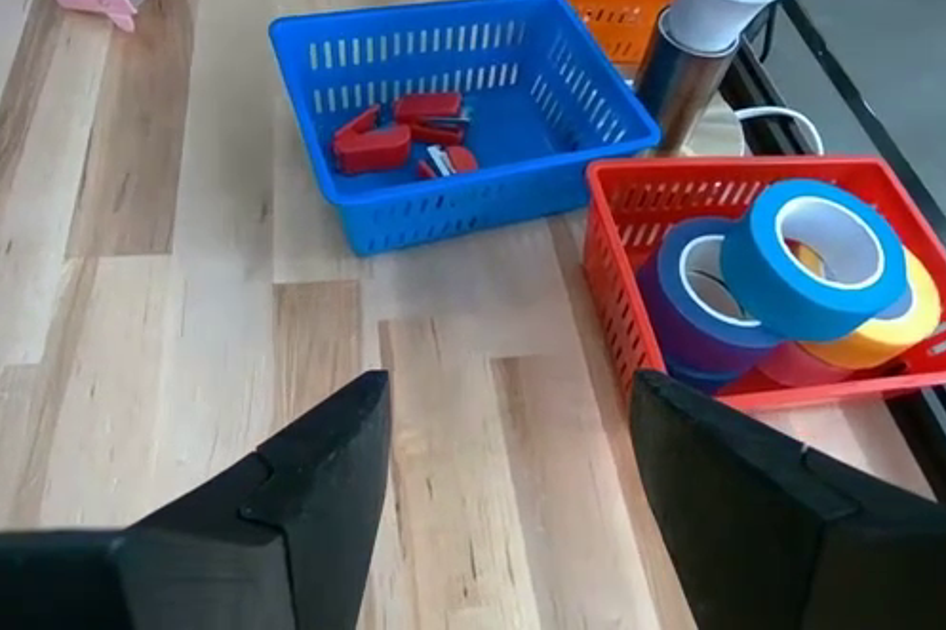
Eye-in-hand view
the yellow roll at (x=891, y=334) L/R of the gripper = right
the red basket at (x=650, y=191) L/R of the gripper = right
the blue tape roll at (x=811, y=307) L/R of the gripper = right
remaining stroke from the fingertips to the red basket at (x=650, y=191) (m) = 0.180
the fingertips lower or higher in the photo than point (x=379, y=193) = lower
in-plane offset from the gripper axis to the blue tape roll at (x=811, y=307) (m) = right by 0.114; down by 0.027
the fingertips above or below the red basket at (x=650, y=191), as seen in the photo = below
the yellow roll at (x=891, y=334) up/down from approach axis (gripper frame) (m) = down by 0.046
